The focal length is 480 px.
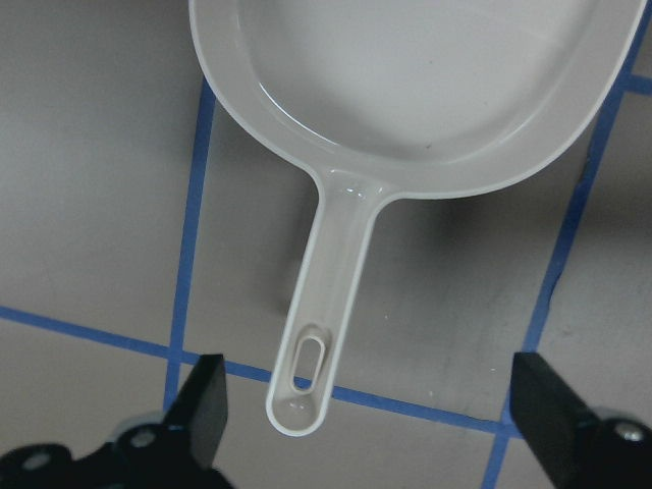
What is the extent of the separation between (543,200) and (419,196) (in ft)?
0.326

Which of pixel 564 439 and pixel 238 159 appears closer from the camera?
pixel 564 439

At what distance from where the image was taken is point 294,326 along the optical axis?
237 mm

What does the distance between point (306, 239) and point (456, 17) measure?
16.0 cm

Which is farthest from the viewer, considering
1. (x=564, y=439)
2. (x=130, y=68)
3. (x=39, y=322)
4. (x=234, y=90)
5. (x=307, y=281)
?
(x=39, y=322)

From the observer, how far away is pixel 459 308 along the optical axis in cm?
31.6

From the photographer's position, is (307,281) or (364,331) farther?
(364,331)

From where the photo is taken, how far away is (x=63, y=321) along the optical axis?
0.339 meters

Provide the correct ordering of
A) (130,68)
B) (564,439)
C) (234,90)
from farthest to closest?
1. (130,68)
2. (234,90)
3. (564,439)

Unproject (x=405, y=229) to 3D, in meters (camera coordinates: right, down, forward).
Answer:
(0.046, -0.009, 0.306)

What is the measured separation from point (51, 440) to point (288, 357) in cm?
24.9

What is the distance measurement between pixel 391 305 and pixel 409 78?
144mm

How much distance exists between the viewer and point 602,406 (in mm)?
327

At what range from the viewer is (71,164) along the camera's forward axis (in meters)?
0.312

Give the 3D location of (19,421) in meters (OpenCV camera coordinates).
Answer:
(-0.240, 0.136, 0.362)

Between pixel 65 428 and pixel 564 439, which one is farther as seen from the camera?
pixel 65 428

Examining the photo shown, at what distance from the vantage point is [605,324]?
313mm

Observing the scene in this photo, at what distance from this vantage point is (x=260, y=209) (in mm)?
310

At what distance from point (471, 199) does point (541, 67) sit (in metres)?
0.085

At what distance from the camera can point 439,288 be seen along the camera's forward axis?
1.031ft

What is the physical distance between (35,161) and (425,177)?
0.830 ft

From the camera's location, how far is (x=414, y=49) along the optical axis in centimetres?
27.9

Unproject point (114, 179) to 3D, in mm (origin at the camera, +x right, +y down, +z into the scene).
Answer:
(-144, -41, 312)
